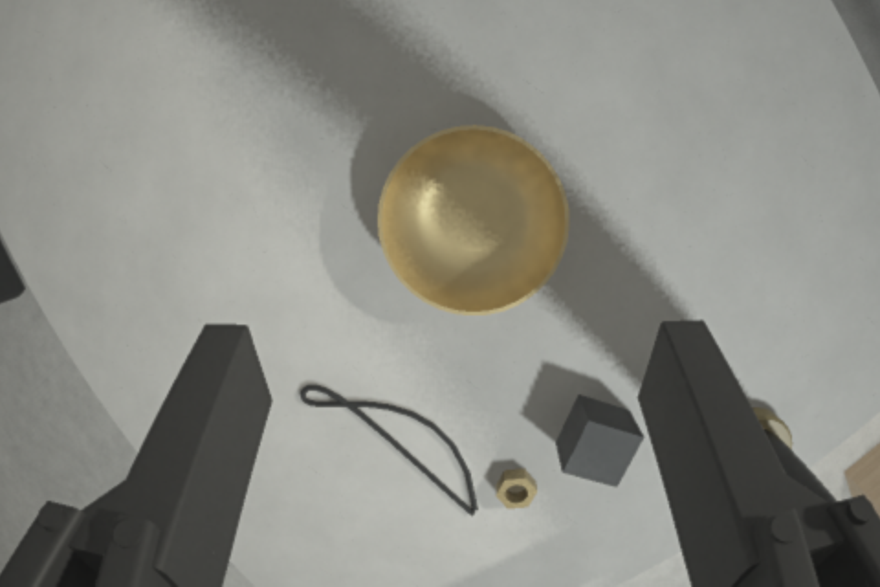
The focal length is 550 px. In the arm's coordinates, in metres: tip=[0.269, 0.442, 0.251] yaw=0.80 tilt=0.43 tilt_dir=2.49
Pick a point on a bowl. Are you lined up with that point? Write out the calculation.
Bowl: at (473, 221)
Where the gripper would land: (476, 212)
Gap right in the picture: about -0.002 m
Gap up in the picture: about -0.006 m
Picture right, in the arm's axes = (cos(yaw), sin(yaw)) = (cos(0.80), sin(0.80)) = (0.697, 0.717)
Picture up, in the arm's axes = (-sin(yaw), cos(yaw)) = (-0.717, 0.697)
Move = gap right * picture right + gap up * picture up = -0.002 * (0.697, 0.717) + (-0.006) * (-0.717, 0.697) = (0.003, -0.006) m
New position = tip + move = (0.269, 0.442) + (0.003, -0.006) = (0.272, 0.436) m
Length of the move = sqrt(0.003^2 + (-0.006)^2) = 0.007 m
Lined up (within 0.02 m)? 0.007 < 0.02, so yes
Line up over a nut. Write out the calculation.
Nut: at (517, 498)
Where the gripper would land: (476, 212)
Gap right in the picture: about 0.038 m
Gap up in the picture: about -0.253 m
Picture right, in the arm's axes = (cos(yaw), sin(yaw)) = (cos(0.80), sin(0.80)) = (0.697, 0.717)
Picture up, in the arm's axes = (-sin(yaw), cos(yaw)) = (-0.717, 0.697)
Move = gap right * picture right + gap up * picture up = 0.038 * (0.697, 0.717) + (-0.253) * (-0.717, 0.697) = (0.208, -0.149) m
New position = tip + move = (0.269, 0.442) + (0.208, -0.149) = (0.477, 0.293) m
Length of the move = sqrt(0.208^2 + (-0.149)^2) = 0.256 m
Lined up before moving (within 0.02 m)? 0.256 >= 0.02, so no
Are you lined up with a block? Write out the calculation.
Block: at (598, 441)
Where the gripper would land: (476, 212)
Gap right in the picture: about 0.096 m
Gap up in the picture: about -0.172 m
Picture right, in the arm's axes = (cos(yaw), sin(yaw)) = (cos(0.80), sin(0.80)) = (0.697, 0.717)
Picture up, in the arm's axes = (-sin(yaw), cos(yaw)) = (-0.717, 0.697)
Move = gap right * picture right + gap up * picture up = 0.096 * (0.697, 0.717) + (-0.172) * (-0.717, 0.697) = (0.190, -0.051) m
New position = tip + move = (0.269, 0.442) + (0.190, -0.051) = (0.459, 0.391) m
Length of the move = sqrt(0.190^2 + (-0.051)^2) = 0.197 m
Lined up (within 0.02 m)? 0.197 >= 0.02, so no
